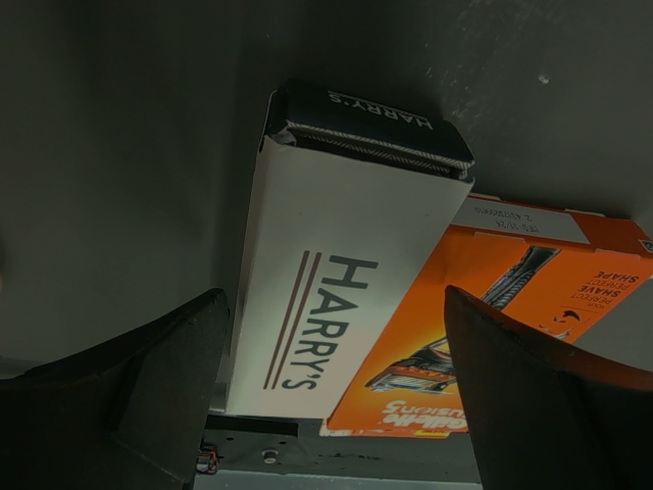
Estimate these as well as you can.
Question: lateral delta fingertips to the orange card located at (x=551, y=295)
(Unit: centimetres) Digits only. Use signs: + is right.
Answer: 9.1

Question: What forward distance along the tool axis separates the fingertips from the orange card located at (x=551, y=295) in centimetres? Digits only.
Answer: 1.0

